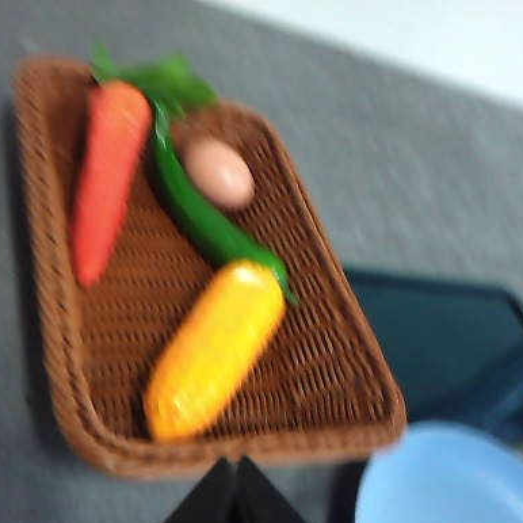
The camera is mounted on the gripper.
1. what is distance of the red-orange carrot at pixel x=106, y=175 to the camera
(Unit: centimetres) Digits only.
38.3
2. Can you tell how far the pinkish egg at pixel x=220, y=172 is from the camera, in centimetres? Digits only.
44.7
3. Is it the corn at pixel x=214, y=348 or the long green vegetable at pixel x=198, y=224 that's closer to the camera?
corn
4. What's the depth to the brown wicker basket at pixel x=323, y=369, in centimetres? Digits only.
38.5
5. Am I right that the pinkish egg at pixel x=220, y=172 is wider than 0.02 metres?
Yes
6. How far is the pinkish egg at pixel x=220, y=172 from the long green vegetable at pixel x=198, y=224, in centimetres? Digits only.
5.0
